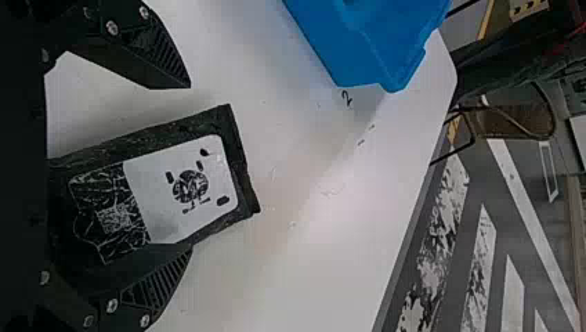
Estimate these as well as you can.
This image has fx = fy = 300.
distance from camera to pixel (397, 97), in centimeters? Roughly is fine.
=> around 46 centimeters
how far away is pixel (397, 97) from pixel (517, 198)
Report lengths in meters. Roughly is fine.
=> around 4.23 meters
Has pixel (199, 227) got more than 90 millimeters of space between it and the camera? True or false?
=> true
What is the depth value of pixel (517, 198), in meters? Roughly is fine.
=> around 3.75 meters
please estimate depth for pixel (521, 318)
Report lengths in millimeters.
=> around 3009 millimeters
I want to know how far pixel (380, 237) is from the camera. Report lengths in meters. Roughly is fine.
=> around 0.37 meters
